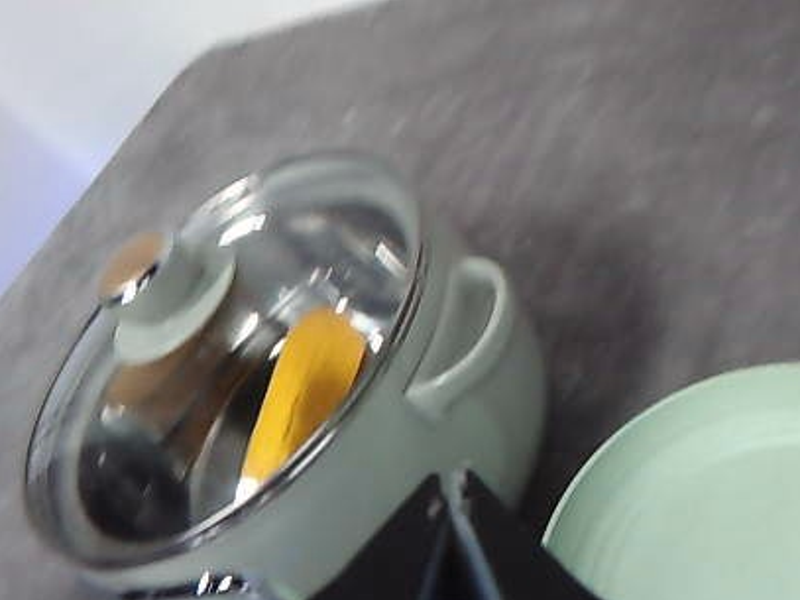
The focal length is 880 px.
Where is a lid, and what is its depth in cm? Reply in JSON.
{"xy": [150, 410], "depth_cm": 51.2}
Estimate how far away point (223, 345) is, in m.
0.54
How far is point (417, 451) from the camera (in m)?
0.37
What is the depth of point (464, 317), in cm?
38.5
